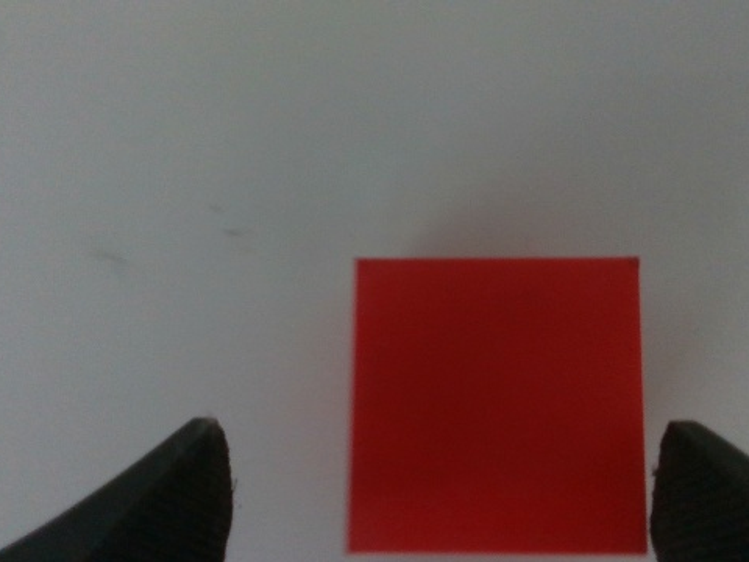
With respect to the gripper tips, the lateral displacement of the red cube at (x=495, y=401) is ten millimetres to the right.
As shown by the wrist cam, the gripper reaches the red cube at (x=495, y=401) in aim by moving up.
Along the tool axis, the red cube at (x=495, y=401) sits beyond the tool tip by six millimetres.
